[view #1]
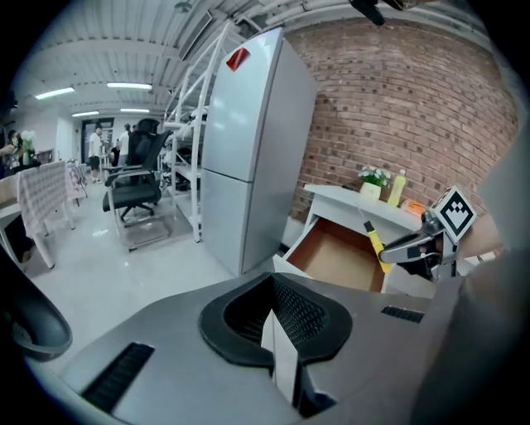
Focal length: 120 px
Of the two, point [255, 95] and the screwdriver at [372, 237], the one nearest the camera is the screwdriver at [372, 237].
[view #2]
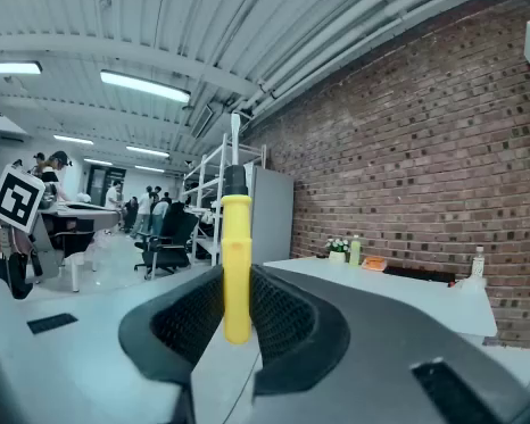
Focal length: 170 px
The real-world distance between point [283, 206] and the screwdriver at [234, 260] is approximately 160 centimetres.
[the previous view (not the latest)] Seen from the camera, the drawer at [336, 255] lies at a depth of 44 centimetres.
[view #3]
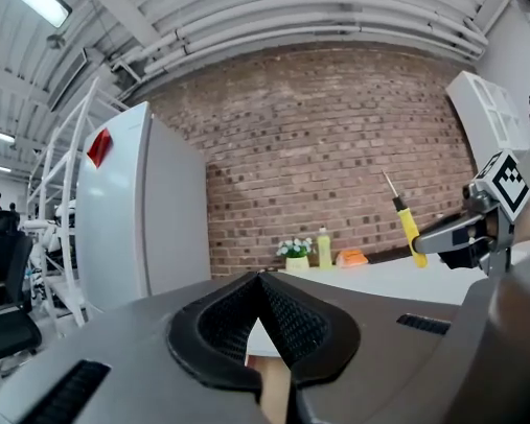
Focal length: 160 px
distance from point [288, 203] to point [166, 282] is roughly 75 centimetres
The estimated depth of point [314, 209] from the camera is 92 centimetres.
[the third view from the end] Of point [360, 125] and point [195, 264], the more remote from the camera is point [195, 264].
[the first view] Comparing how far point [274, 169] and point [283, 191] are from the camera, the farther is point [283, 191].
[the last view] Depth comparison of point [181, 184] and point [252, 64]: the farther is point [252, 64].
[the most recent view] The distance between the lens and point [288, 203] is 95 centimetres.
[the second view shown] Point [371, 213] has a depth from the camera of 121 centimetres.
